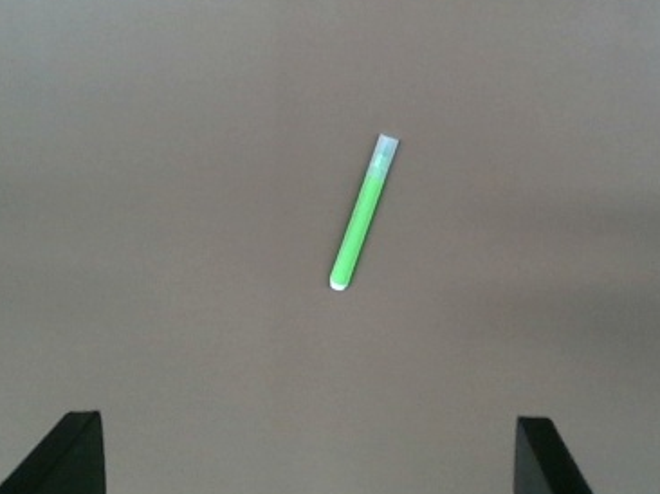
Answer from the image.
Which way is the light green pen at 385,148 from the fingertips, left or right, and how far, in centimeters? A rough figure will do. 3 cm to the right
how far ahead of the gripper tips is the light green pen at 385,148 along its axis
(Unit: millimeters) 396 mm
